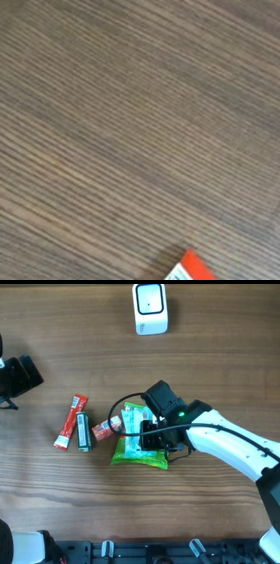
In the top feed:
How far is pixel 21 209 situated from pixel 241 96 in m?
0.123

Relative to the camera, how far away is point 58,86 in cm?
26.2

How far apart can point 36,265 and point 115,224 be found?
0.043m

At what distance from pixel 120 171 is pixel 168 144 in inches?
1.09

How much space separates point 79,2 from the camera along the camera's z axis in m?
0.267

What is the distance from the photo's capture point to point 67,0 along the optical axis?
265 millimetres

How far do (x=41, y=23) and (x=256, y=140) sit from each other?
0.123 m

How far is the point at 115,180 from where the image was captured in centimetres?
27.1

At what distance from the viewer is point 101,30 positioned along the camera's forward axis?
271 millimetres

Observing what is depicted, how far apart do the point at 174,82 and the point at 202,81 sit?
0.014m

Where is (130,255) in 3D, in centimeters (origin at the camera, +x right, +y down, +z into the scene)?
(-0.5, 5.6, 27.2)

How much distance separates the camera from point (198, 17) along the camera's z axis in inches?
11.35

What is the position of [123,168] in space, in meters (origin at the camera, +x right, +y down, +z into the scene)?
(-0.009, 0.014, 0.273)

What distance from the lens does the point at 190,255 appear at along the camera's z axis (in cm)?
28.0

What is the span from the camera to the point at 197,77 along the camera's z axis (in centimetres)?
28.7

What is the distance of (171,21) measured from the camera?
0.283 meters

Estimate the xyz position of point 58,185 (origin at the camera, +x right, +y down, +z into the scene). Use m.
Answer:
(-0.038, 0.021, 0.261)

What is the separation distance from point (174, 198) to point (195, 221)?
1.6cm
